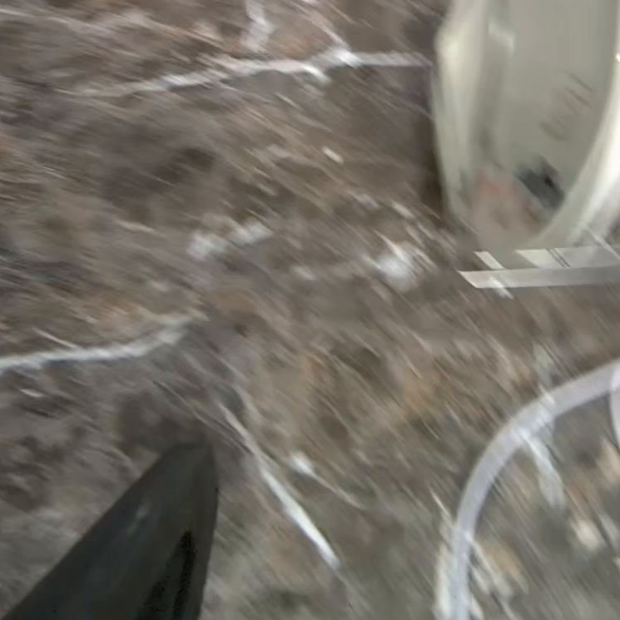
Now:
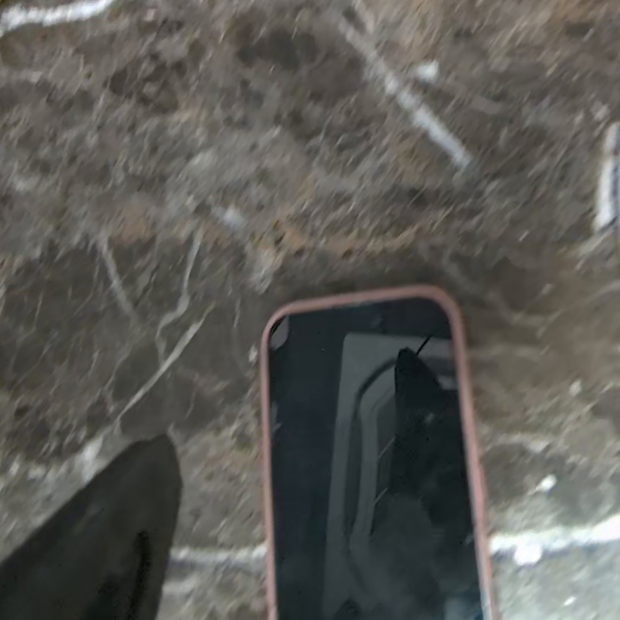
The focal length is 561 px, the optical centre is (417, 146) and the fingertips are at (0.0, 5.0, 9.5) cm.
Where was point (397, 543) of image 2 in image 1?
out of view
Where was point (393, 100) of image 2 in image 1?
[273, 494]
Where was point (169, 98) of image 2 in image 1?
[40, 491]
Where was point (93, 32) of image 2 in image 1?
out of view
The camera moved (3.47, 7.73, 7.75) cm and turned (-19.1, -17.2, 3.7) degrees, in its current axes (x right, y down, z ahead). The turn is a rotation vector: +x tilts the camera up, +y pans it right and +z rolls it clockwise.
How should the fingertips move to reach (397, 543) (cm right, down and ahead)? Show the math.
In image 1: out of view, so can't triangulate
Depth ≈ 18.8 cm
Right of the camera ≈ -0.7 cm
Down from the camera ≈ 12.5 cm
From the fingertips = (right, down, depth) − fingertips = (-0.7, 12.5, 18.8) − (0.0, 5.0, 9.5) = (-0.7, 7.5, 9.3) cm
Is that point where the fingertips would close? no
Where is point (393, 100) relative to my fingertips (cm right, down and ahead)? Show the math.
In image 1: (273, 494)
Lens distortion: small, but non-square pixels can throw off triangulation
Depth ≈ 23.4 cm
Right of the camera = (x − centre x) × depth / focal length = (393 − 417) × 23.4 / 561 = -1.0 cm
Down from the camera = (y − centre y) × depth / focal length = (100 − 146) × 23.4 / 561 = -1.9 cm
From the fingertips = (right, down, depth) − fingertips = (-1.0, -1.9, 23.4) − (0.0, 5.0, 9.5) = (-1.0, -6.9, 13.9) cm
Is that point where the fingertips would close? no
